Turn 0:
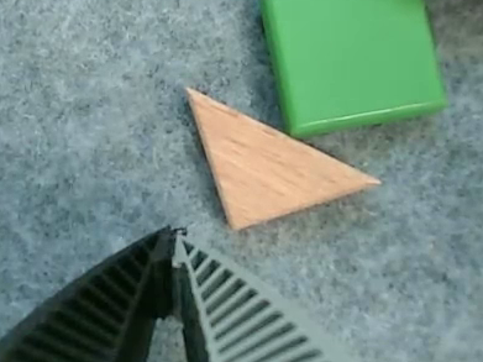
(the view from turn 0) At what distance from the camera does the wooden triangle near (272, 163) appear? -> That's 0.127 meters.
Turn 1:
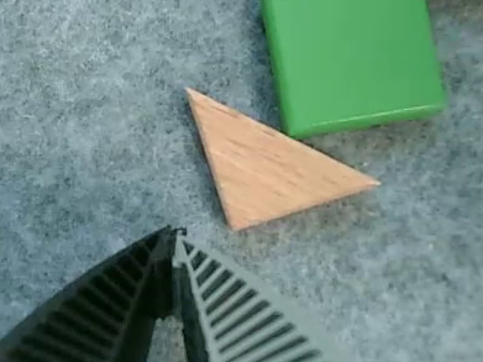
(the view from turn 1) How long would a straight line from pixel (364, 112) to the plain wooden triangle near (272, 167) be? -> ~0.024 meters
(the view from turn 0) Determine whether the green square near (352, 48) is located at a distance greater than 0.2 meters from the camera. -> No
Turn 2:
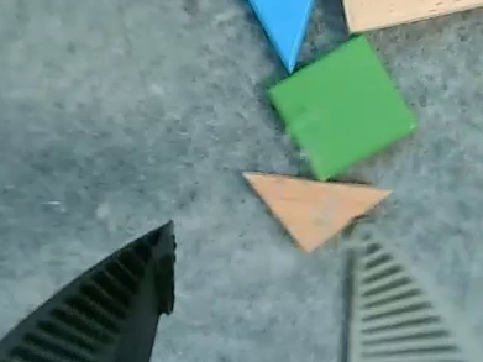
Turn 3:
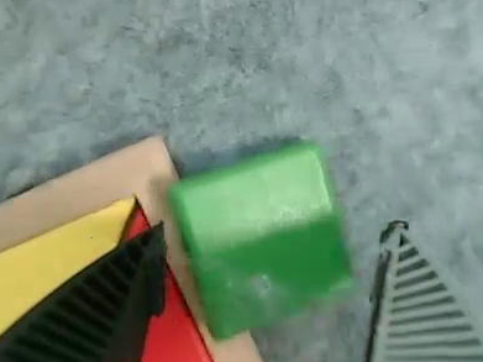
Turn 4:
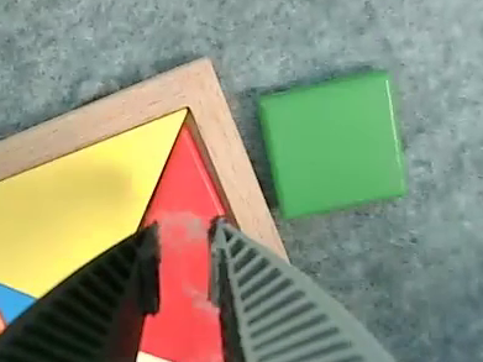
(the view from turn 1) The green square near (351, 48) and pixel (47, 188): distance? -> approx 0.079 meters
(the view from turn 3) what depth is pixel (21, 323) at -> I'd say 0.093 meters.
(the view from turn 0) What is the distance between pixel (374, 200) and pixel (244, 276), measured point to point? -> Roughly 0.045 meters in a straight line.
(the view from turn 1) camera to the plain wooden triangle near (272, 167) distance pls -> Approximately 0.127 meters.
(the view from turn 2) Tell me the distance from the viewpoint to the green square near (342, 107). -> About 0.189 meters.
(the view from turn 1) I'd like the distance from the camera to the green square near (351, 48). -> It's about 0.128 meters away.
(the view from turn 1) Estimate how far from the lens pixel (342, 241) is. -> Around 0.136 meters.
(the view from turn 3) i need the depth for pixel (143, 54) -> The camera is 0.131 meters from pixel (143, 54).
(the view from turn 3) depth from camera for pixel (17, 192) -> Around 0.135 meters.
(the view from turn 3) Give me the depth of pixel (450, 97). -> That's 0.135 meters.
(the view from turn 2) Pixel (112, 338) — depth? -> The depth is 0.095 meters.
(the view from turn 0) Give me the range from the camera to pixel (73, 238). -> Roughly 0.134 meters from the viewpoint.
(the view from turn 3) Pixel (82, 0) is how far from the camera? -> 0.128 meters.
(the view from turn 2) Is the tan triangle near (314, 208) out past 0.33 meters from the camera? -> No
